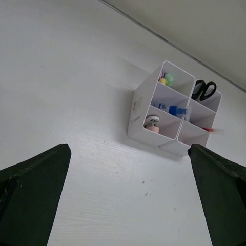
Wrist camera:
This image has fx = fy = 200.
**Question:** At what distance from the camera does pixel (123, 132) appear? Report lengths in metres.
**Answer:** 0.480 m

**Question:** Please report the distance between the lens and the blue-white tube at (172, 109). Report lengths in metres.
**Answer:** 0.446 m

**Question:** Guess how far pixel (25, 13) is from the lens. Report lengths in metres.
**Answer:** 0.465 m

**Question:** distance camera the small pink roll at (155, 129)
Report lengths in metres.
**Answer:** 0.446 m

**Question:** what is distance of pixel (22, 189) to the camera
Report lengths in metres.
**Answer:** 0.092 m

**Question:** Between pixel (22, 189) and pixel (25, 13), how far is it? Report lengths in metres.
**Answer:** 0.495 m

